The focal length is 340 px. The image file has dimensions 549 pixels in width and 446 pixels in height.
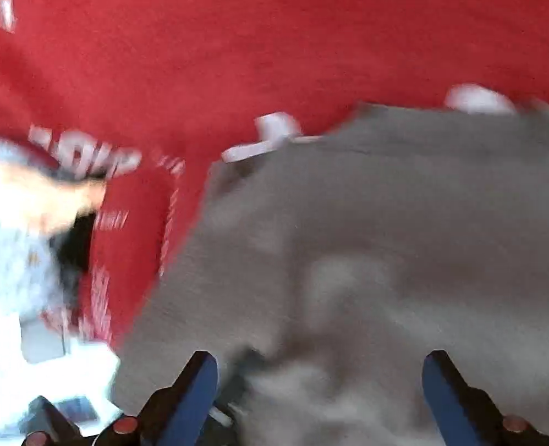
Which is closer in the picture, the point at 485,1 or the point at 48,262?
the point at 485,1

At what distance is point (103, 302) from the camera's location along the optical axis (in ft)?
2.395

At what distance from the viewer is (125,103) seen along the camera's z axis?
35.1 centimetres

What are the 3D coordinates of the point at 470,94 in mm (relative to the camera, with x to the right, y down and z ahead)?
(126, -91, 188)

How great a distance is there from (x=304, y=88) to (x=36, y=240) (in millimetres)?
883

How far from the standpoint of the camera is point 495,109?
0.606ft

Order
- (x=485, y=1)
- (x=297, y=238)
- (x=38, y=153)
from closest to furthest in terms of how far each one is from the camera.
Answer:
(x=485, y=1), (x=297, y=238), (x=38, y=153)

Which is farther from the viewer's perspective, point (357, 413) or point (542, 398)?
point (357, 413)

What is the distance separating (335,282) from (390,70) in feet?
0.486

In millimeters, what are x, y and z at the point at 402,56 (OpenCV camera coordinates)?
(72, -103, 175)

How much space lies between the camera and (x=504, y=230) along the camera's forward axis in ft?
0.555

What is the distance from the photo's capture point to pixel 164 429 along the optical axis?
2.82 inches

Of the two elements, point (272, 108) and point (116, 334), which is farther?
point (116, 334)

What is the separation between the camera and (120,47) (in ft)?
0.792

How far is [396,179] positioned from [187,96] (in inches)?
8.12

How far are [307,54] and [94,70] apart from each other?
0.230 metres

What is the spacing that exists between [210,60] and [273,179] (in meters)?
0.120

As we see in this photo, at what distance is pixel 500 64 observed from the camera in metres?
0.145

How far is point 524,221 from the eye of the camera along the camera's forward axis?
0.162 metres

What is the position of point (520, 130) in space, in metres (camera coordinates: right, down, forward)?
(0.155, -0.067, 0.172)

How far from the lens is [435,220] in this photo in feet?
0.675

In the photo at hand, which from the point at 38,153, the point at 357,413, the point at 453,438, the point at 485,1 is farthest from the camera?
the point at 38,153

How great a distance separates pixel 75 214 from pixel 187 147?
1.857 ft
